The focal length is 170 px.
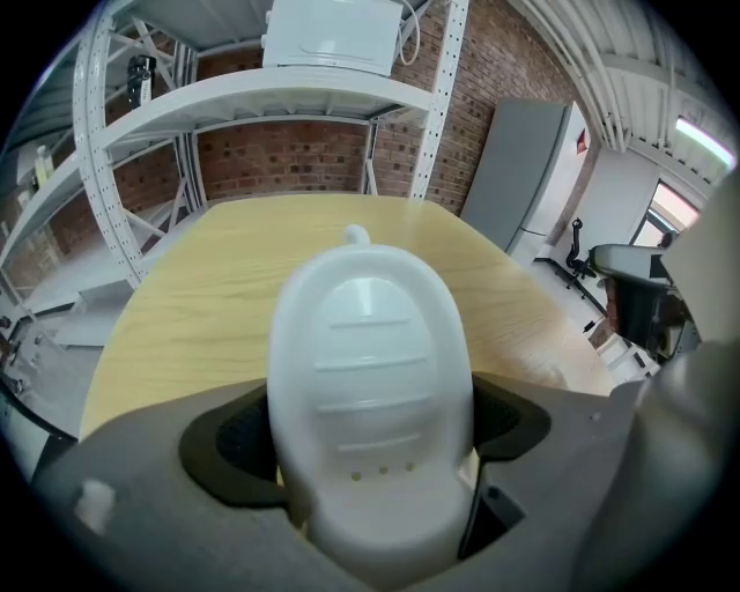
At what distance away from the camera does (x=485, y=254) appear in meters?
0.284

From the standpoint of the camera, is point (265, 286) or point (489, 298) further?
point (489, 298)

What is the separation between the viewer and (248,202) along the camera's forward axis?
1.056 ft

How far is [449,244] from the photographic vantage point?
11.36 inches

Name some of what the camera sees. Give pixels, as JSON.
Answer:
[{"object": "white box", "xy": [334, 34]}, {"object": "white oval soap dish", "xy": [370, 383]}]

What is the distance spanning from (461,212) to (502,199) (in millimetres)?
351

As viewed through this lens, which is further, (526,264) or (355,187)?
(526,264)

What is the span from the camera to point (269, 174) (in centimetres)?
77.2

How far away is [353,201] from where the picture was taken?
0.375 metres

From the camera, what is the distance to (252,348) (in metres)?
0.122

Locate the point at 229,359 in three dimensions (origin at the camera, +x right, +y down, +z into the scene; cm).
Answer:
(-11.3, 5.5, 11.1)

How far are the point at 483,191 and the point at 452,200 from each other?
26.9 cm

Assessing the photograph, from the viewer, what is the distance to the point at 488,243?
0.322 meters

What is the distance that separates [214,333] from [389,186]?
1196 millimetres

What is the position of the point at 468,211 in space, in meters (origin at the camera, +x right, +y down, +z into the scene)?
(0.742, -0.603, 1.163)

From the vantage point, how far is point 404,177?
102.3 cm

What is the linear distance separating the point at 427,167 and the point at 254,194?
2.972 ft

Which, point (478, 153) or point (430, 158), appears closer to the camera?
point (430, 158)
